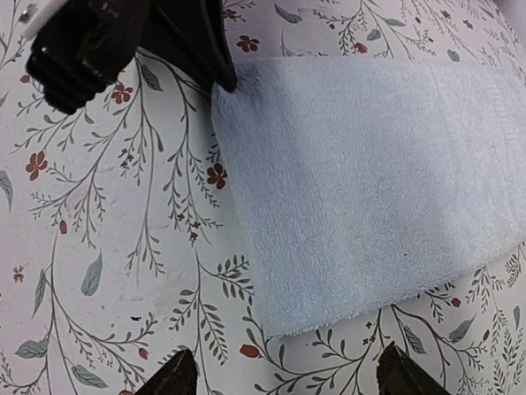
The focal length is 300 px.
In the left-right direction, the towel @ x=384, y=176 is displaced from the claw by 0.063m right.
Ignoring sideways offset, the towel @ x=384, y=176 is ahead of the fingertips along the gripper's pointing direction by 0.116m.
